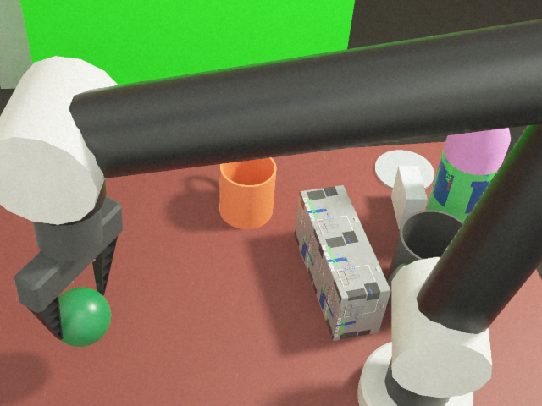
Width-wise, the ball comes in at 5.3 cm.
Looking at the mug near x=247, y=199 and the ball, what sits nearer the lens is the ball.
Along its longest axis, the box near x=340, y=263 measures 19.9 cm.
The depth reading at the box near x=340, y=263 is 95.3 cm.
